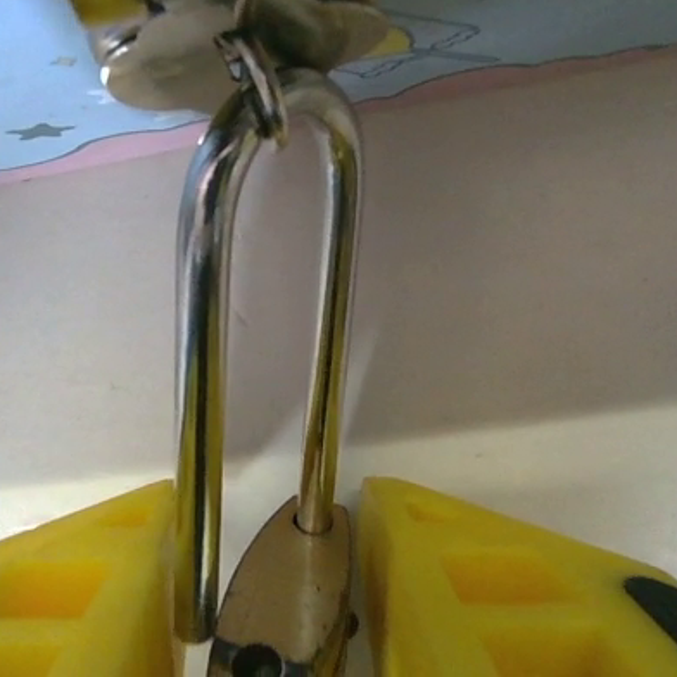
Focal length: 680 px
Question: How far would the fingers have to move in a straight line to touch the padlock at pixel (199, 401)? Answer in mm. Digits only.
Answer: 42

